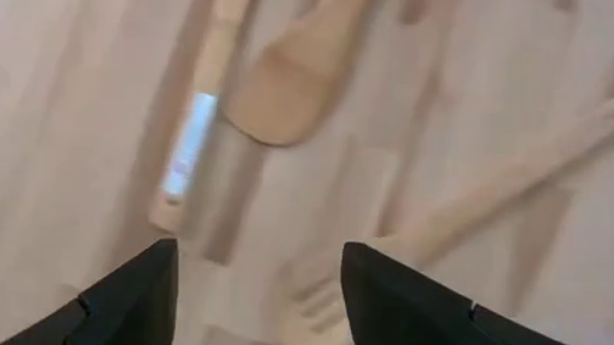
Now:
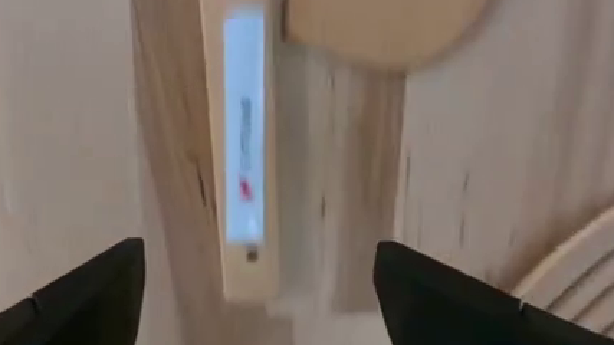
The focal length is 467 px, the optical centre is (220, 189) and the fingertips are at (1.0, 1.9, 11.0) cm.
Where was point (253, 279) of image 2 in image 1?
[169, 215]
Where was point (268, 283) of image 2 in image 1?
[176, 223]
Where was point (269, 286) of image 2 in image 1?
[176, 225]
